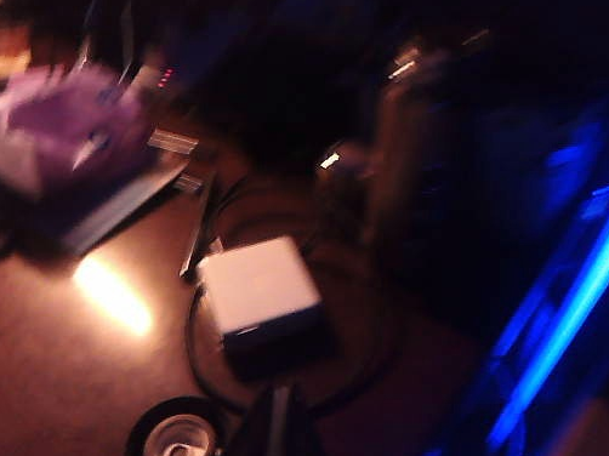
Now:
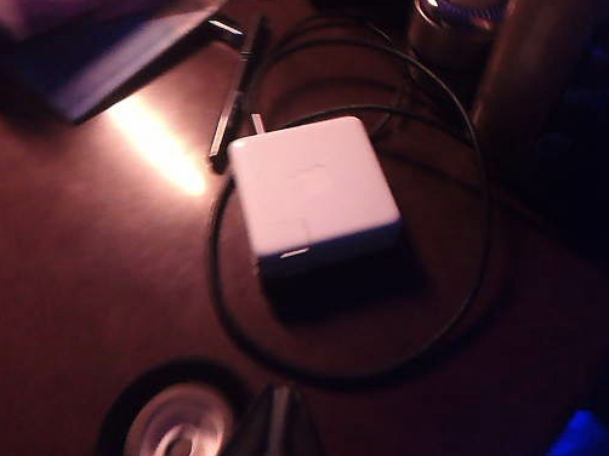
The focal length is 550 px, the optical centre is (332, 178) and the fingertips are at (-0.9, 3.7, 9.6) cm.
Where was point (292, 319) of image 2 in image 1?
[248, 379]
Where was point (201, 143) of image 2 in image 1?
[173, 266]
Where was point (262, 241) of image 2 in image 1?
[226, 324]
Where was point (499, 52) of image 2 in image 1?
[372, 192]
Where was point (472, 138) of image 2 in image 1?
[365, 248]
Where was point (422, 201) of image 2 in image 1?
[337, 293]
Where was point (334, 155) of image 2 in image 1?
[274, 263]
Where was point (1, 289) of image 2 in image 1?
[32, 376]
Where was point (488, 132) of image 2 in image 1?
[374, 244]
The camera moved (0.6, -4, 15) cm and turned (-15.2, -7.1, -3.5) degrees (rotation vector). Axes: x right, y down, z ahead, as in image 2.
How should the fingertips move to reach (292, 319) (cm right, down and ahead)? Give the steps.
In image 1: (248, 379)
Lens distortion: small
Without the rotation = (248, 379) rotated by (15.2, 7.1, 3.5) degrees = (313, 220)
Disparity in y = 220 - 319 = -99 px
Pixels from centre = 220 - 178 = 42 px
Depth = (focal length * move down - pixels from centre * move ahead) / disparity = (550 * (-4) - 42 * 15) / (-99) = (-2200 - 630) / (-99) = -2830 / (-99) = 28.6 cm
Right of the camera = (x - centre x) * depth / focal length = (292 - 332) * 28.6 / 550 = -2.1 cm
Down from the camera = (y - centre y) * depth / focal length = (319 - 178) * 28.6 / 550 = 7.3 cm
From the fingertips = (right, down, depth) - fingertips = (-2.1, 7.3, 28.6) - (-0.9, 3.7, 9.6) = (-1.2, 3.6, 19.0) cm
Between the fingers? no
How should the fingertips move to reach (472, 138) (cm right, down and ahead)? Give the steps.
In image 1: (365, 248)
Lens distortion: small
Without the rotation = (365, 248) rotated by (15.2, 7.1, 3.5) degrees = (435, 105)
Disparity in x = 435 - 472 = -37 px
Pixels from centre = 435 - 332 = 103 px
Depth = (focal length * move right - pixels from centre * move ahead) / disparity = (550 * 0.6 - 103 * 15) / (-37) = (330 - 1545) / (-37) = -1215 / (-37) = 32.8 cm
Right of the camera = (x - centre x) * depth / focal length = (472 - 332) * 32.8 / 550 = 8.3 cm
Down from the camera = (y - centre y) * depth / focal length = (138 - 178) * 32.8 / 550 = -2.4 cm
From the fingertips = (right, down, depth) - fingertips = (8.3, -2.4, 32.8) - (-0.9, 3.7, 9.6) = (9.2, -6.1, 23.2) cm
Between the fingers? no
